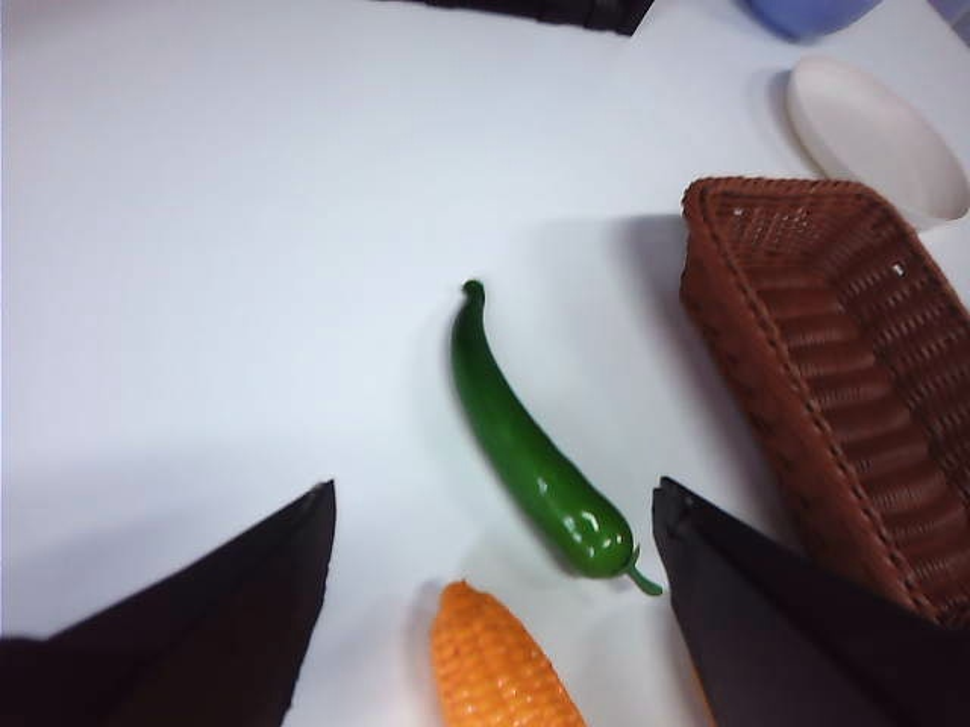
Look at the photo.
<question>What two moves in the plane at right angles to the fingers would put the TCP in line with the corn at (494,667) in inches? A rough figure will do. Spell it out.</question>
<answer>left zero inches / down four inches</answer>
<question>The green cucumber at (531,447): how far in front of the fingers, along the direction the hand points in inches? A rough figure will do. Spell it out.</question>
<answer>six inches</answer>
<question>Is the corn at (494,667) still farther away than 1 inch along the line the tool tip is pointing? Write 1 for yes and 0 for no.</question>
<answer>1</answer>
<question>Lateral offset direction of the green cucumber at (531,447) relative to the TCP: left or right?</question>
<answer>right</answer>
